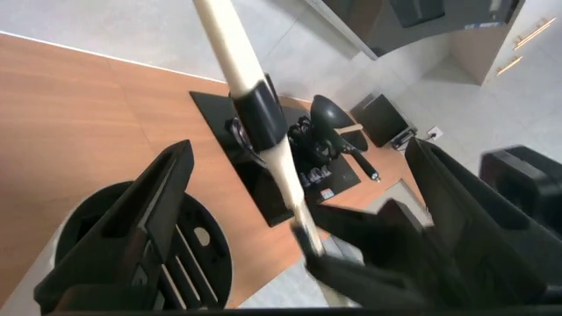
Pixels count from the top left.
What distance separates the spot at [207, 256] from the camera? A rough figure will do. About 10 in from the camera.
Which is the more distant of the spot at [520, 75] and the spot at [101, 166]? The spot at [520, 75], I'd say.
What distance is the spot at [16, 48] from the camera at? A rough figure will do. 18 in or so.
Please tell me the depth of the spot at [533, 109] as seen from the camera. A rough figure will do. Approximately 61 in.
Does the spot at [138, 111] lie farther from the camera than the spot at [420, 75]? no
